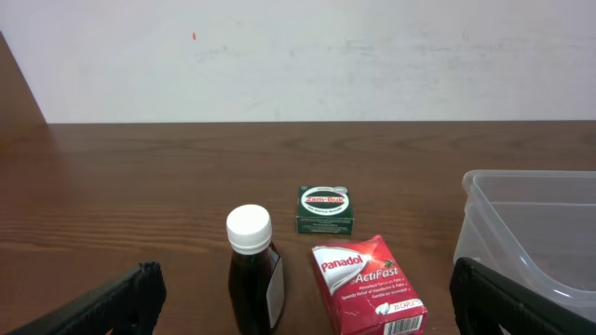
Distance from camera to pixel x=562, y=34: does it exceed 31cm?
yes
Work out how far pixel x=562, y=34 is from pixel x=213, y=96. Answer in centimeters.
Straight line: 63.1cm.
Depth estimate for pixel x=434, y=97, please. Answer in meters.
0.580m from the camera.
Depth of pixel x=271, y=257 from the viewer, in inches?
Close to 8.7in.
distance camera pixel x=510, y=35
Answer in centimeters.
I'd estimate 51.5cm.
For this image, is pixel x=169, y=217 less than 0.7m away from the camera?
yes
